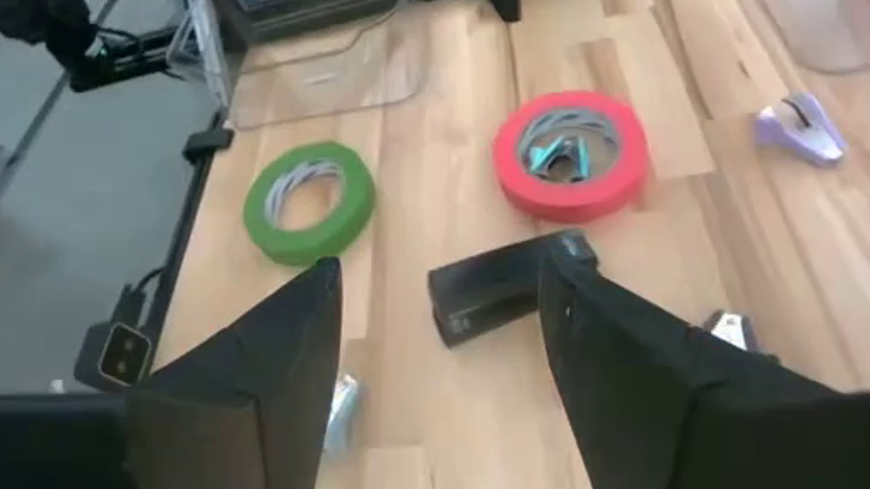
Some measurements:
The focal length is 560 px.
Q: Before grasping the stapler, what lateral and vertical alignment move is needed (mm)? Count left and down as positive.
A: -66, 139
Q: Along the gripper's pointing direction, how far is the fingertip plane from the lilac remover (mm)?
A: 292
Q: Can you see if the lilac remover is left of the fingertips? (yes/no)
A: No
